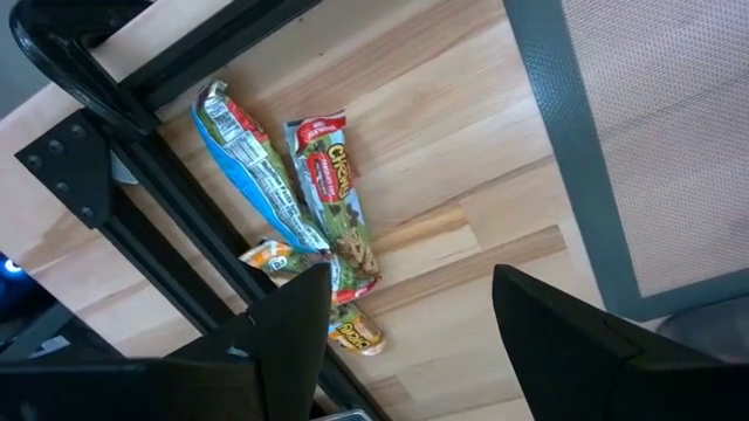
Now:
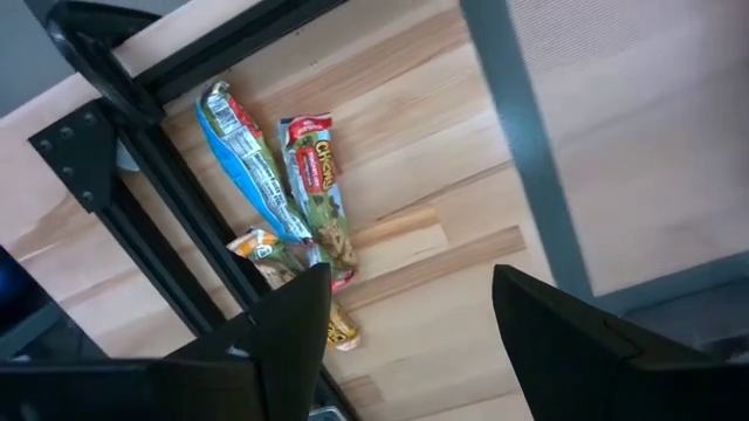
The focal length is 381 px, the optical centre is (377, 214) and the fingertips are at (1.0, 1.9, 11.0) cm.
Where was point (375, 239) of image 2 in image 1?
[399, 243]
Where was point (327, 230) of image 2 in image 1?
[345, 240]
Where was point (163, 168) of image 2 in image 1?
[163, 179]
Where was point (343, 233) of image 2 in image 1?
[363, 241]
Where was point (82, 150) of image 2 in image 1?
[74, 164]
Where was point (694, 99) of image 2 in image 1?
out of view
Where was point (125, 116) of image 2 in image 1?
[114, 127]
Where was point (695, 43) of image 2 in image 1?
out of view
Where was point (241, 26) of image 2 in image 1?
[237, 14]
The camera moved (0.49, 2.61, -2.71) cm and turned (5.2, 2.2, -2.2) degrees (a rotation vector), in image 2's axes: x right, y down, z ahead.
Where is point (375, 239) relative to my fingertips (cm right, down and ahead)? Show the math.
Match in image 1: (399, 243)
Lens distortion: small
Without the rotation = (399, 243) rotated by (-5.2, -2.2, 2.2) degrees = (383, 279)
Shift in y = 279 - 239 = 40 px
Pixels from centre = 279 - 214 = 65 px
Depth = (focal length · move down - pixels from centre · move ahead) / shift = (381 · 2.61 - 65 · (-2.71)) / 40 = (994.41 - (-176.15)) / 40 = 1170.56 / 40 = 29.3 cm
Right of the camera = (x - centre x) · depth / focal length = (375 - 377) · 29.3 / 381 = -0.2 cm
Down from the camera = (y - centre y) · depth / focal length = (239 - 214) · 29.3 / 381 = 1.9 cm
Offset = (right, down, depth) - fingertips = (-0.2, 1.9, 29.3) - (1.0, 1.9, 11.0) = (-1.2, 0.0, 18.3) cm
Is that point where the fingertips would close? no
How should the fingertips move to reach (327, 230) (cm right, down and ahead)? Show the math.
Match in image 1: (345, 240)
Lens distortion: small
Without the rotation = (345, 240) rotated by (-5.2, -2.2, 2.2) degrees = (328, 274)
Shift in y = 274 - 230 = 44 px
Pixels from centre = 274 - 214 = 60 px
Depth = (focal length · move down - pixels from centre · move ahead) / shift = (381 · 2.61 - 60 · (-2.71)) / 44 = (994.41 - (-162.6)) / 44 = 1157.01 / 44 = 26.3 cm
Right of the camera = (x - centre x) · depth / focal length = (327 - 377) · 26.3 / 381 = -3.5 cm
Down from the camera = (y - centre y) · depth / focal length = (230 - 214) · 26.3 / 381 = 1.1 cm
Offset = (right, down, depth) - fingertips = (-3.5, 1.1, 26.3) - (1.0, 1.9, 11.0) = (-4.5, -0.8, 15.3) cm
Is that point where the fingertips would close? no
